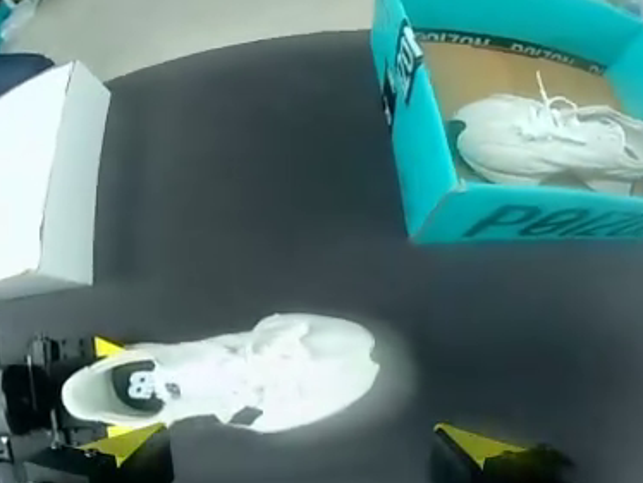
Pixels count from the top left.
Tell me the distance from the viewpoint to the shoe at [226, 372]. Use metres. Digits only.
0.270
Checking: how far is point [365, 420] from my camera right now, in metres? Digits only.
0.337
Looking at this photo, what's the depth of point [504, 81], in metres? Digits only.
0.414
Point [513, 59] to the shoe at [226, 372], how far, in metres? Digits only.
0.535
